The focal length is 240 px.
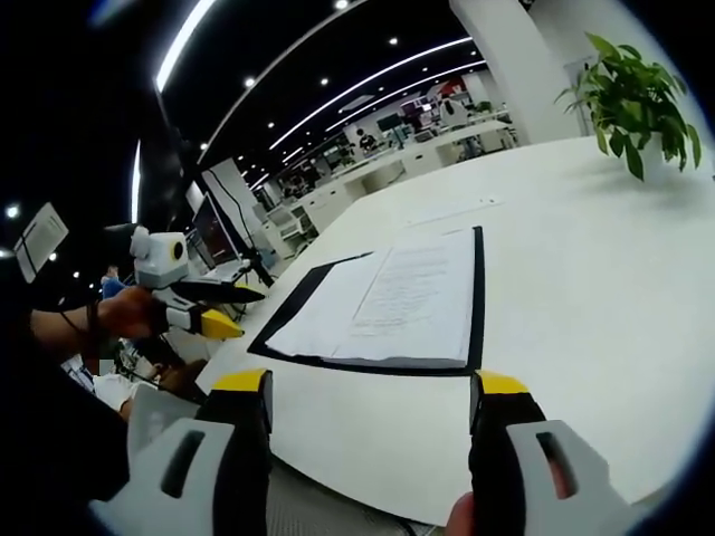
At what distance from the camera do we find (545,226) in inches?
12.70

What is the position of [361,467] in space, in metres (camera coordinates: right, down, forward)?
(-0.005, 0.191, 0.175)

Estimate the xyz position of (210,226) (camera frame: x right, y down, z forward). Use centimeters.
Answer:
(-50.6, -15.4, 63.7)

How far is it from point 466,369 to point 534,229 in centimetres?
28.7

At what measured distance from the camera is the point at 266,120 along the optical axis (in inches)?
148.74

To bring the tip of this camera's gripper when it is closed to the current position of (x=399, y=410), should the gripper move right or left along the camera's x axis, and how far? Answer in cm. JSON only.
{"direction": "right", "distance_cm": 3.1}

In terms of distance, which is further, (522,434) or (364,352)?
(364,352)

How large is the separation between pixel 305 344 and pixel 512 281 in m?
0.34

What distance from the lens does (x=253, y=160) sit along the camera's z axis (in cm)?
484.6

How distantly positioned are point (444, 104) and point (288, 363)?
485.2cm

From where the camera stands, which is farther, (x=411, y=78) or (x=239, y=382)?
(x=411, y=78)

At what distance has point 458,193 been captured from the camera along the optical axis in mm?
637

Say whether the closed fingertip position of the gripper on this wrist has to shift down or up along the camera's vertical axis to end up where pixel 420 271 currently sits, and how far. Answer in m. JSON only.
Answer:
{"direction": "up", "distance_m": 0.064}

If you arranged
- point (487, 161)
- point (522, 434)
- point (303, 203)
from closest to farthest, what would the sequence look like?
point (522, 434)
point (487, 161)
point (303, 203)

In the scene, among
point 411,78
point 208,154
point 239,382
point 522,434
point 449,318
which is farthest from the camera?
point 411,78

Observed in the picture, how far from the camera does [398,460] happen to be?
16.8 centimetres

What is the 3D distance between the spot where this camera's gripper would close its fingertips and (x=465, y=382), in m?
0.14

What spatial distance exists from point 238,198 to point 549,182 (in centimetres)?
494.0

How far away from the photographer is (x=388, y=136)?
5.01 metres

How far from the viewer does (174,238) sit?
9.04 inches

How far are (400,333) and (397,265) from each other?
18.0 centimetres

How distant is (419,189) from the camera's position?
2.863 feet

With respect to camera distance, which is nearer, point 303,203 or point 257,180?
point 303,203

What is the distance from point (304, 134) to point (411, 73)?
10.800 ft

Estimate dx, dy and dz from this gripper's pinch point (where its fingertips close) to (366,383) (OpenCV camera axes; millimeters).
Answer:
(-3, 73, 143)

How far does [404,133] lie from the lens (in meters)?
4.89

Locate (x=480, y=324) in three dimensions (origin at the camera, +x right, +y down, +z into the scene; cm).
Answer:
(13.6, 6.0, 25.3)
